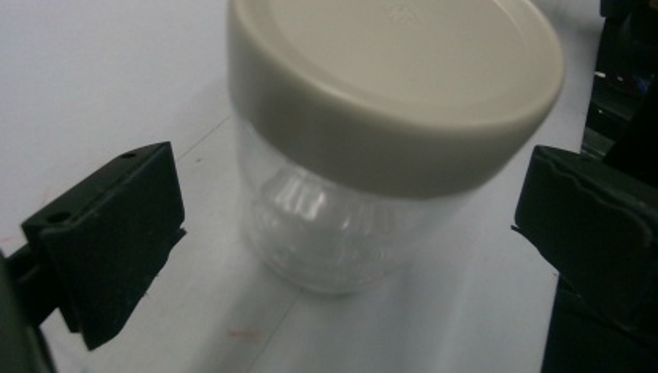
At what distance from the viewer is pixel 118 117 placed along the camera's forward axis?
186 mm

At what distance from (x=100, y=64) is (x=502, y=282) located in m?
0.26

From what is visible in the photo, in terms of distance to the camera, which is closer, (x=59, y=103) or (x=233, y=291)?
(x=233, y=291)

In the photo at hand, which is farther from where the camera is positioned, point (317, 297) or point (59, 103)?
point (59, 103)

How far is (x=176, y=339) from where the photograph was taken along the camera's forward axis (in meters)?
0.13

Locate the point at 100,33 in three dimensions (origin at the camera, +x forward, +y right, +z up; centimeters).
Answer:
(21.8, -15.0, 10.0)

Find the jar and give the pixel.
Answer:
(388,140)

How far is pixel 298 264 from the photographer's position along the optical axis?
156 millimetres

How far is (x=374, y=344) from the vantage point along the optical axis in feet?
0.47

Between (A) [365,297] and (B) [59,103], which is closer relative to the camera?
(A) [365,297]

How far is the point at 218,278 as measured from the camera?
0.485ft

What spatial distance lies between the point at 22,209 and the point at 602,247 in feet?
0.68

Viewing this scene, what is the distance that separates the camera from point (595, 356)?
162 millimetres

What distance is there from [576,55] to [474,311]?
11.07 inches

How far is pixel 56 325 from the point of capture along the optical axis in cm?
12.7

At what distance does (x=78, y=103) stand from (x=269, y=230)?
0.13 metres

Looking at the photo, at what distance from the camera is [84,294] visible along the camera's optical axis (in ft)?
0.19

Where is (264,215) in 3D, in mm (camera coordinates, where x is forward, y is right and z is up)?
(163, -31, -14)
